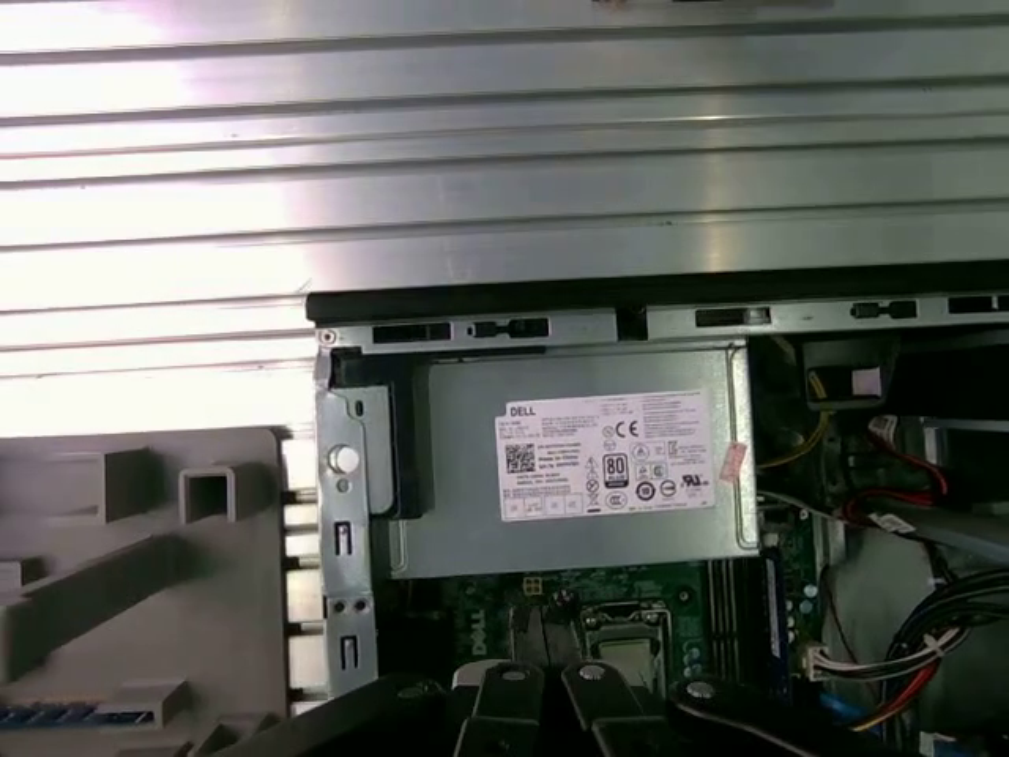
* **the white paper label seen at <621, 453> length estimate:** 76 millimeters.
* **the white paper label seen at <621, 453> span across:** 42 millimeters.
